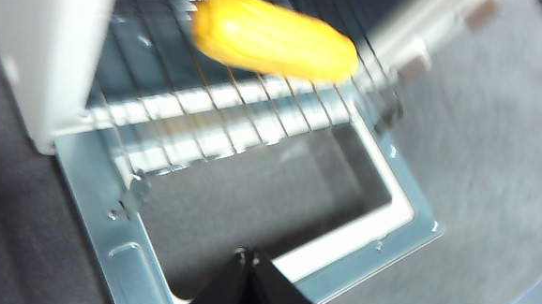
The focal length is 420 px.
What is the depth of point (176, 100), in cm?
28.7
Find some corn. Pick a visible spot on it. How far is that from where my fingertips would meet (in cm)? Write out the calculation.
Where the fingertips would meet: pixel (252, 278), depth ≈ 12.3 cm
Corn: pixel (253, 35), depth ≈ 26.1 cm
Ahead = object depth − fingertip depth = 26.1 − 12.3 = 13.8 cm
Right of the fingertips ≈ 0.2 cm
Down from the fingertips ≈ -11.7 cm
Distance = √(ahead² + right² + down²) = √(13.8² + 0.2² + (-11.7)²) = 18.1 cm
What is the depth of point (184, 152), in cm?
32.0
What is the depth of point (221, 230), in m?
0.334
